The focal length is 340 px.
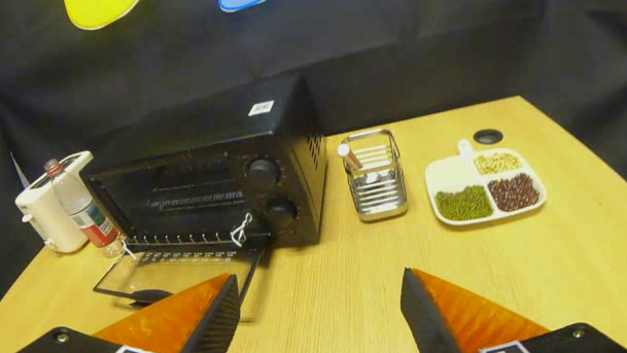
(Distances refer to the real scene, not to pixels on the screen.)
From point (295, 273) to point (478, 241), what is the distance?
0.225m

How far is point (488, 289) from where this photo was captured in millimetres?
286

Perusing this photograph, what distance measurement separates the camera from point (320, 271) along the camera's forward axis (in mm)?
391

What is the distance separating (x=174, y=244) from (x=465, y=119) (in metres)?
0.591

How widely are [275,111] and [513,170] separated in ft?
1.117

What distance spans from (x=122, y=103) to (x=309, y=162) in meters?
0.568

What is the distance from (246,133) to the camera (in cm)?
36.2

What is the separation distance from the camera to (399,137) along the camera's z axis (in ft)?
2.068

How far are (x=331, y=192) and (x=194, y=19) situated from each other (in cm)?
49.7

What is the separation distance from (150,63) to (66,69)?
0.277 metres

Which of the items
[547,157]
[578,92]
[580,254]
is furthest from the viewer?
[578,92]

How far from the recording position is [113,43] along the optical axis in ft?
2.033

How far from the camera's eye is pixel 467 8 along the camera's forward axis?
21.07 inches

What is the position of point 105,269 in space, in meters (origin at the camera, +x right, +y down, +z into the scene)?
(-0.378, 0.205, 0.498)

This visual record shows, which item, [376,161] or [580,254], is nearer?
[580,254]

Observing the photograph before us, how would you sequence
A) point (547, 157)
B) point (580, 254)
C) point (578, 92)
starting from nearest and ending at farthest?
point (580, 254)
point (547, 157)
point (578, 92)

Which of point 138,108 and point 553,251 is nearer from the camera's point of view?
point 553,251

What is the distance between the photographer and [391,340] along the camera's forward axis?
275 mm

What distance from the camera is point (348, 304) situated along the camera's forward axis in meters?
0.334

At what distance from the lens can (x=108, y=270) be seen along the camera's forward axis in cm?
49.1

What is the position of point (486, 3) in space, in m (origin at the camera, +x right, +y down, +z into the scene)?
(0.361, -0.393, 0.522)

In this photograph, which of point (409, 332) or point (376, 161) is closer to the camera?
point (409, 332)

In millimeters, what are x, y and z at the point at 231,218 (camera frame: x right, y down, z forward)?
(-120, 72, 470)
